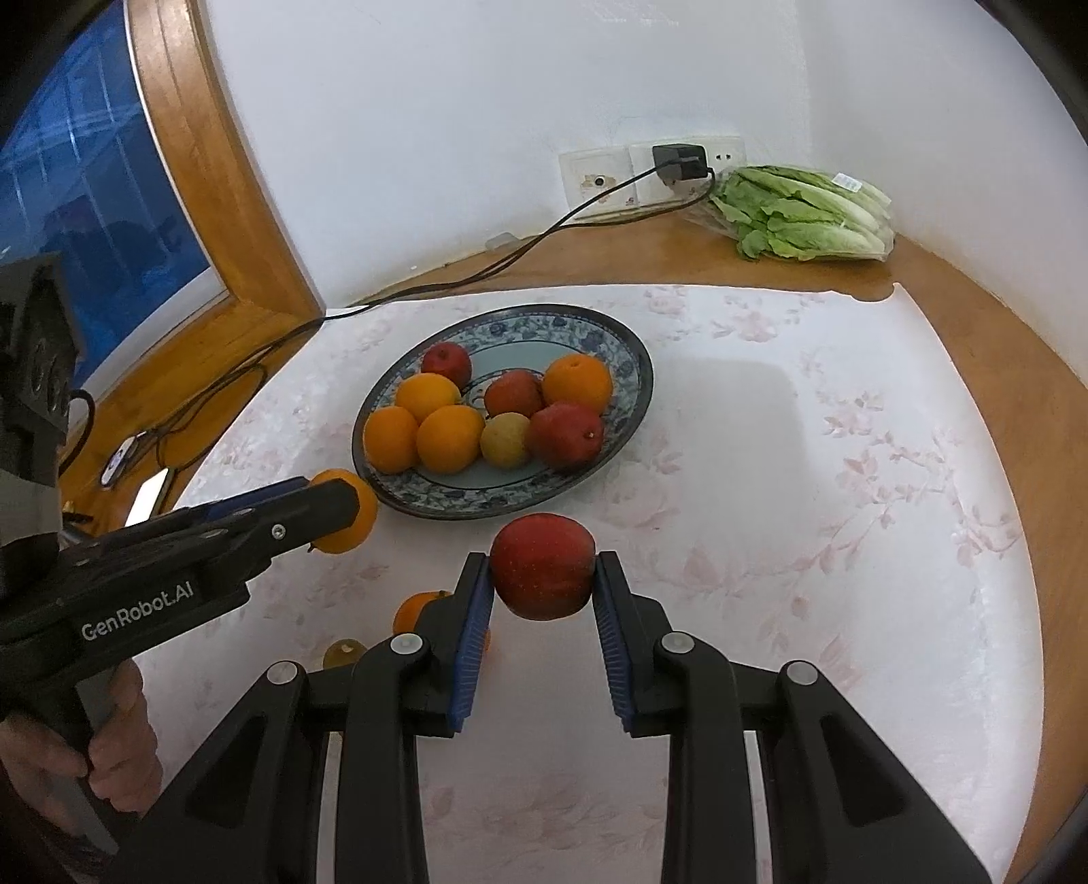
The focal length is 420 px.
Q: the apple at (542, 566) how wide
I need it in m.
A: 0.028 m
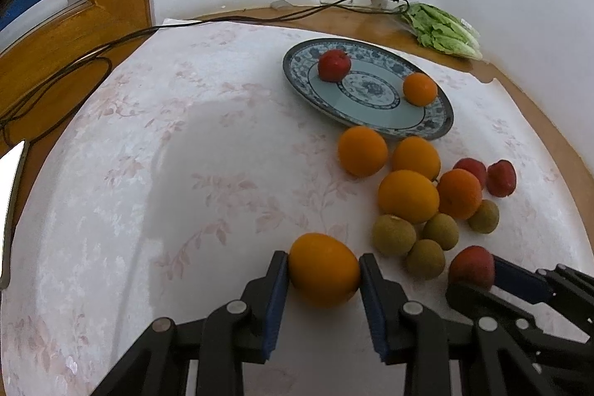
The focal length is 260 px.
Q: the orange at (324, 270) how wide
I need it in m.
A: 0.031 m
